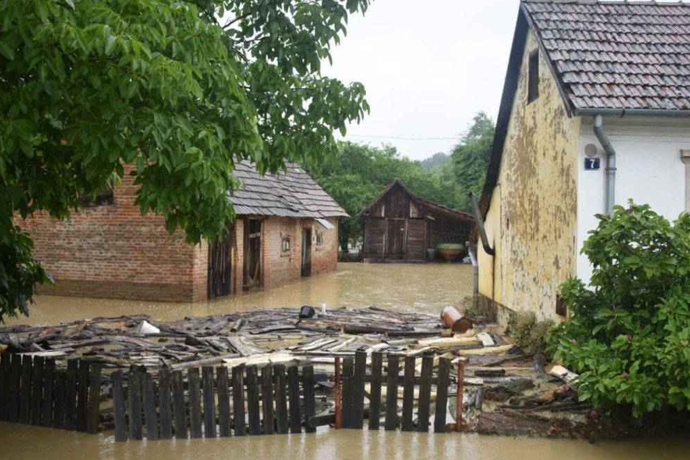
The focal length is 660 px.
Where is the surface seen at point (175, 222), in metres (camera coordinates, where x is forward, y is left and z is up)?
(5.81, 1.48, 0.06)

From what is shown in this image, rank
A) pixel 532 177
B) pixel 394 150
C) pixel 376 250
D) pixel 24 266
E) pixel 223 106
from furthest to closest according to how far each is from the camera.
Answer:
pixel 394 150, pixel 376 250, pixel 532 177, pixel 24 266, pixel 223 106

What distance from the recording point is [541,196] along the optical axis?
37.3 ft

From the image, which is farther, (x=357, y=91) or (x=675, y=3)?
(x=675, y=3)

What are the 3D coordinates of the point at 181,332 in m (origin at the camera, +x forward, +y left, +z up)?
(12.38, 3.04, -1.92)

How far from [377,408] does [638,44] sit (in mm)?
7608

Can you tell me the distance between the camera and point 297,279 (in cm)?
2603

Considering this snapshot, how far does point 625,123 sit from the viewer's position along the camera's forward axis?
9527mm

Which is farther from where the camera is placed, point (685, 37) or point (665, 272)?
point (685, 37)

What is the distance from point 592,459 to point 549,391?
1.81m

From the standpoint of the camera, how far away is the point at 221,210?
6099 mm

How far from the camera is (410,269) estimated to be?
33.7 meters

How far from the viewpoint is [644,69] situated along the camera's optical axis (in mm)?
10164

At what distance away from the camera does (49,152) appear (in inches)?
228

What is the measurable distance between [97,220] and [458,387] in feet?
46.4

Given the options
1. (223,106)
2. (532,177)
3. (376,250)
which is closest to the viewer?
(223,106)

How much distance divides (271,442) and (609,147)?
6.16m

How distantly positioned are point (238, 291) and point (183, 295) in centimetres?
280

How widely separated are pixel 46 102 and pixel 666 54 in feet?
31.2

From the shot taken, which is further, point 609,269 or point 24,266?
point 24,266

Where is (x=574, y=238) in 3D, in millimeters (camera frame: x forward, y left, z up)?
(9592, -3379, -128)

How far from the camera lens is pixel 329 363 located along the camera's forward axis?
10099 millimetres

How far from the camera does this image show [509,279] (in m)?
13.5
